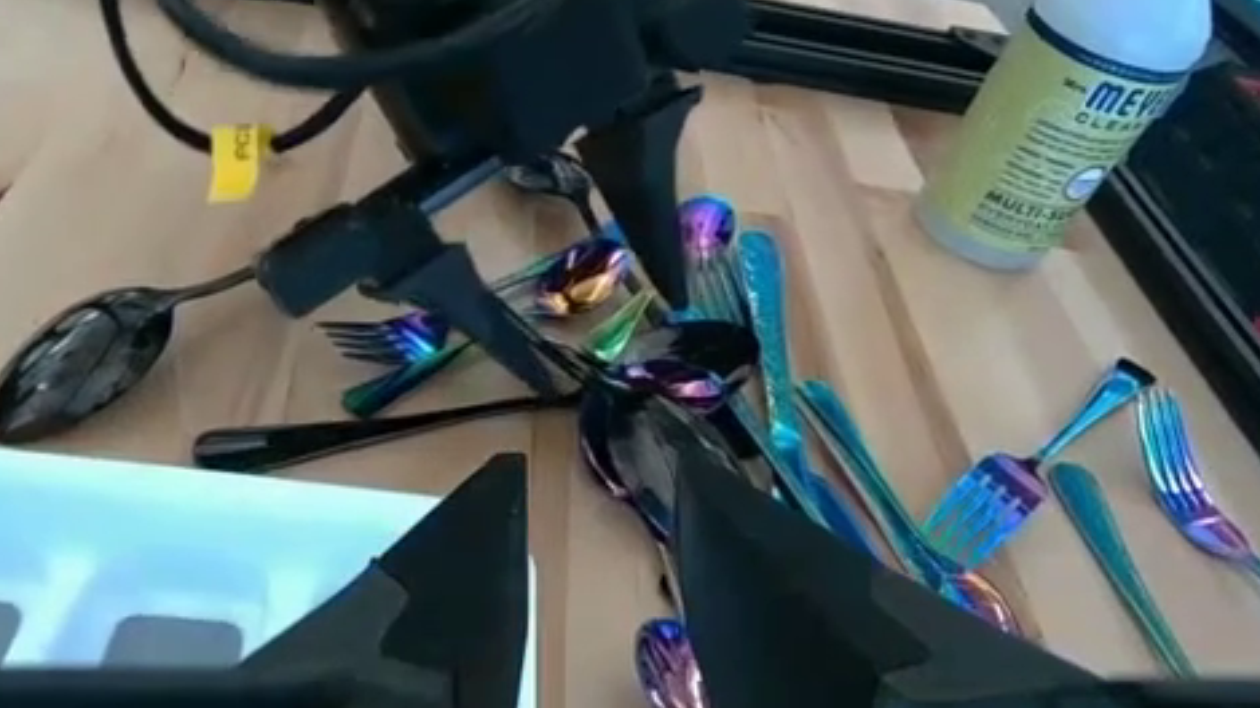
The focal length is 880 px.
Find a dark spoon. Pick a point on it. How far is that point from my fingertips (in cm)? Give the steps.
Where the fingertips would meet: at (608, 490), depth ~ 10.9 cm
Dark spoon: at (84, 360), depth ~ 28.1 cm
Ahead = object depth - fingertip depth = 28.1 - 10.9 = 17.2 cm
Right of the fingertips ~ -15.2 cm
Down from the fingertips ~ -1.2 cm
Total distance = sqrt(ahead**2 + right**2 + down**2) = sqrt(17.2**2 + (-15.2)**2 + (-1.2)**2) = 23.0 cm
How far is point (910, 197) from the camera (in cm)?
46.2
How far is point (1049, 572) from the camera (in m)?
0.306
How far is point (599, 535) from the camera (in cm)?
28.6
